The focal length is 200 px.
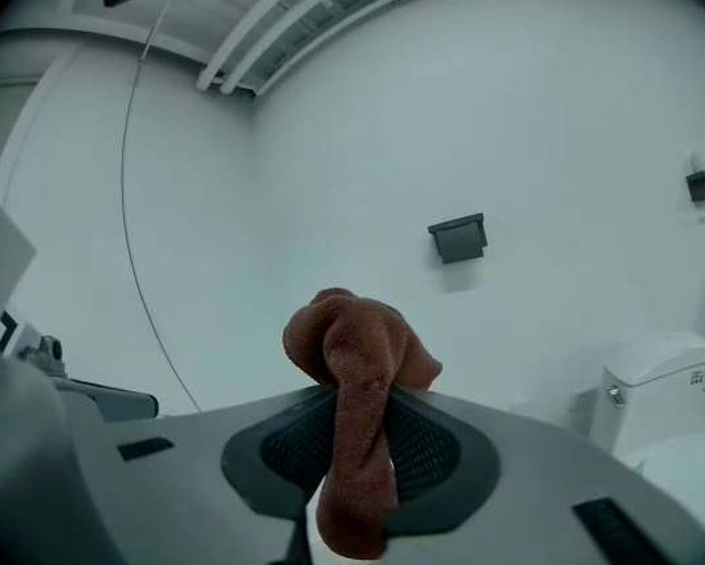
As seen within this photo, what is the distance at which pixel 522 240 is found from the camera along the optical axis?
54.4cm

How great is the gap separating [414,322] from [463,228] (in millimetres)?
423

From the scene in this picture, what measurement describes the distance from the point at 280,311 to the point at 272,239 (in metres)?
0.48

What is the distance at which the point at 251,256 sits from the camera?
48.55 inches

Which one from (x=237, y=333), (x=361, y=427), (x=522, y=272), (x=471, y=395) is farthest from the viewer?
(x=237, y=333)

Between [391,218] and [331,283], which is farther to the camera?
[331,283]

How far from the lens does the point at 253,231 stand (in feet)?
4.19

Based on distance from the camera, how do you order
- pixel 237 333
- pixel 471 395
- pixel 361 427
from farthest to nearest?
1. pixel 237 333
2. pixel 471 395
3. pixel 361 427

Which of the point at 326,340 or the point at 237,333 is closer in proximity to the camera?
the point at 326,340

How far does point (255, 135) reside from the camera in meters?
1.34

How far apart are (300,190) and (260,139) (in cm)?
72.5

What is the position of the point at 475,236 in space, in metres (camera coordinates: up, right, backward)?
(0.147, 0.386, -0.561)

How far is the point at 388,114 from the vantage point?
0.75 meters

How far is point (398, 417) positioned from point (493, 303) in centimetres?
72.0

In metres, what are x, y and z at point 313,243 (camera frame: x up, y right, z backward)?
(0.212, -0.214, -1.076)

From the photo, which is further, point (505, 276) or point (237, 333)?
point (237, 333)

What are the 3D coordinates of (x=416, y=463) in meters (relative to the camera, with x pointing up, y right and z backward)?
(-0.080, 0.027, -0.068)

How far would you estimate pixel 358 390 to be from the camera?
0.297 feet

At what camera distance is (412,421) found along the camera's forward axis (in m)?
0.07

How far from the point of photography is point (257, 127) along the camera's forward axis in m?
1.32

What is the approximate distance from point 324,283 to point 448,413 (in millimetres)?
1013

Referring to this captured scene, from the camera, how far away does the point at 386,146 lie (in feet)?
2.58

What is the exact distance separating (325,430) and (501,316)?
2.475 feet
